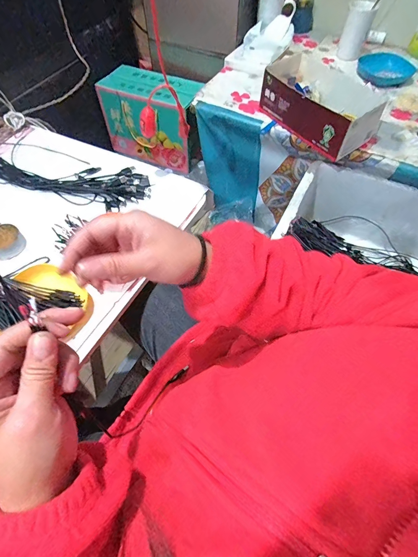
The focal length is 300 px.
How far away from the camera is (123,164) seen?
0.672 m

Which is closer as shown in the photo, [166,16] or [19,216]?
[19,216]

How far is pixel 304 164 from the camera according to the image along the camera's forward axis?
792mm

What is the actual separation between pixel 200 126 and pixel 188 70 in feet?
1.208

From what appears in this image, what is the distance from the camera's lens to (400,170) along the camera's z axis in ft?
2.184

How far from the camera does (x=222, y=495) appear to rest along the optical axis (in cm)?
23.1

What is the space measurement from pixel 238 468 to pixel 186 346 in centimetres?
28.3

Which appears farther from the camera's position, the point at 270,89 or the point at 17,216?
the point at 270,89

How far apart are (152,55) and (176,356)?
101.1 centimetres

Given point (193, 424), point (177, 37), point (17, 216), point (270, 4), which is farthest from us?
point (177, 37)

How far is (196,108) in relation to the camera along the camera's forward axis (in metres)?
0.771

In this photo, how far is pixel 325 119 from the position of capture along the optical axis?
614mm

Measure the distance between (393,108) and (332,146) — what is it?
10.00 inches

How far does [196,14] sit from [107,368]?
1.083 m

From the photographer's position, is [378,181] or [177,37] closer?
[378,181]

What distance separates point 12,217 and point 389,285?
25.65 inches

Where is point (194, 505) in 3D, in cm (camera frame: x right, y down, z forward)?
(-1.1, 17.7, 23.5)

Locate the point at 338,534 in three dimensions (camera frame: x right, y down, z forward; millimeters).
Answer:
(75, 149, 176)

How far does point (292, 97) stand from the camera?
0.648 metres

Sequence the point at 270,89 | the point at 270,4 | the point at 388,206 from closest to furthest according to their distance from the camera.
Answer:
the point at 270,89
the point at 388,206
the point at 270,4

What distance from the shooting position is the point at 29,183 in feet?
2.117

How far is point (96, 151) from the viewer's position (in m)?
0.703

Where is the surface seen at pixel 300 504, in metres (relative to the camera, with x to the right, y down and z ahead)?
(0.061, 0.150, 0.200)
